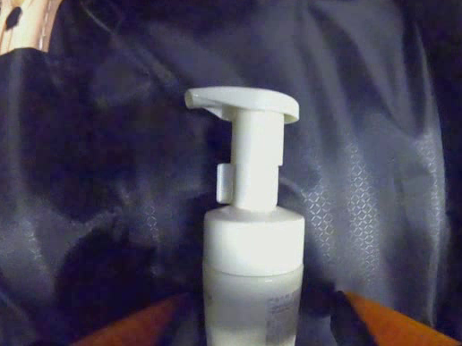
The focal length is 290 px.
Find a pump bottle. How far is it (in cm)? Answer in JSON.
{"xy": [252, 270], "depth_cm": 10.1}
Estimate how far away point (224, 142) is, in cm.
14.0
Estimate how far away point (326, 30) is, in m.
0.15
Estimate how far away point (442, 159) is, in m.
0.15
